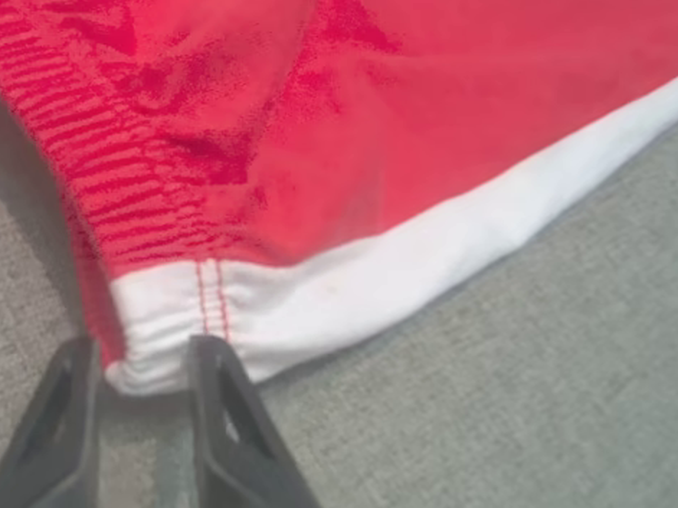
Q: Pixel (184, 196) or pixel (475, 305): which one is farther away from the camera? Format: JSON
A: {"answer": "pixel (475, 305)"}
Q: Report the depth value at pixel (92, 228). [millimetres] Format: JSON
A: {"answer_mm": 104}
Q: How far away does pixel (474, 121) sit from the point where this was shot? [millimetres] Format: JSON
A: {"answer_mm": 177}
